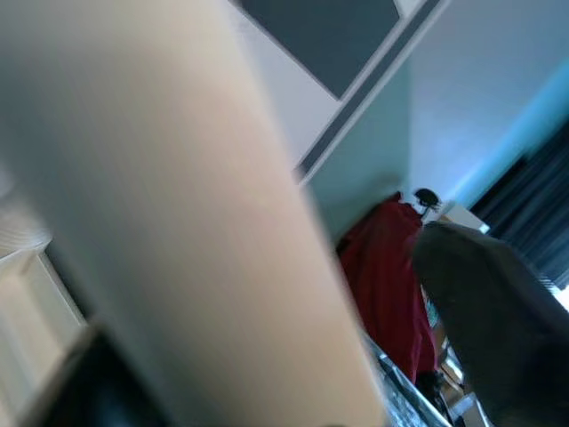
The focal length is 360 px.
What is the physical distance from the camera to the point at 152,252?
0.201 feet

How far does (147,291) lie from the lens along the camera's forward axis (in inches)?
2.48

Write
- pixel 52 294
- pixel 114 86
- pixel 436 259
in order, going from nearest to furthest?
pixel 114 86
pixel 436 259
pixel 52 294

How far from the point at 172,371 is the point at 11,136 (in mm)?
48

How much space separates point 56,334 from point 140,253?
273 millimetres

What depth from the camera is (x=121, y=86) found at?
0.183ft

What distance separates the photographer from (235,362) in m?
0.064

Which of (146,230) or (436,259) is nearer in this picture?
(146,230)

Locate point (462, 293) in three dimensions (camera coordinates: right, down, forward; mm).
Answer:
(38, 17, 78)

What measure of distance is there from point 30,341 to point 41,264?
10.1 centimetres

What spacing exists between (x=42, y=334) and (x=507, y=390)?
0.302 meters

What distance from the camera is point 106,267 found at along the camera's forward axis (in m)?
0.062

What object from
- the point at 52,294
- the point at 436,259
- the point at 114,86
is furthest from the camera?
the point at 52,294

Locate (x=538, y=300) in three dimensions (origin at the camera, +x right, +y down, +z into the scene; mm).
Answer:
(44, 15, 63)

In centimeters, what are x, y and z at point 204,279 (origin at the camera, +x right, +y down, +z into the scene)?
(-1.5, 1.2, 6.3)

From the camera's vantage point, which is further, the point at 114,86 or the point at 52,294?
the point at 52,294

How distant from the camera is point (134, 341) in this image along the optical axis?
0.214ft

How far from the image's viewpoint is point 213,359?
6.4 centimetres

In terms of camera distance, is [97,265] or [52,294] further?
[52,294]

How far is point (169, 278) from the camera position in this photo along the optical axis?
0.063 metres

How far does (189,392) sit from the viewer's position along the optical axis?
0.065 metres
